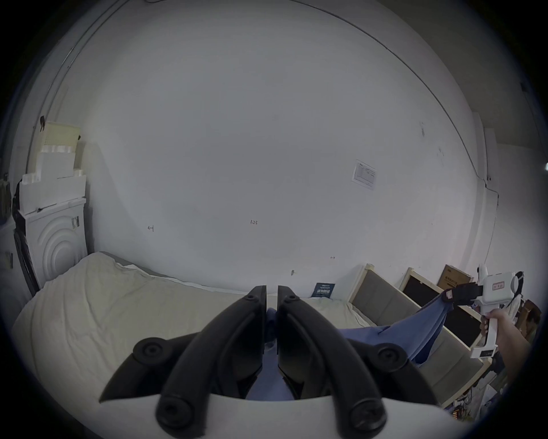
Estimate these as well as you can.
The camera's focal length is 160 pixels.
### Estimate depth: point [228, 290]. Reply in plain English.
It's about 94.9 cm away.

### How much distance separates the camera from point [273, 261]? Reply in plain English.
Estimated at 102.7 cm.

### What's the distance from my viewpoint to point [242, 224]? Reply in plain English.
The camera is 93.6 cm from point [242, 224].

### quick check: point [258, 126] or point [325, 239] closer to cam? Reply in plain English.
I'd say point [258, 126].

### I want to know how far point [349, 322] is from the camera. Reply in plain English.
It's about 83.9 cm away.

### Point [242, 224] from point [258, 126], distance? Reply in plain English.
About 58.1 cm apart.

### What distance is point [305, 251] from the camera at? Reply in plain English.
Somewhere near 105.5 cm.

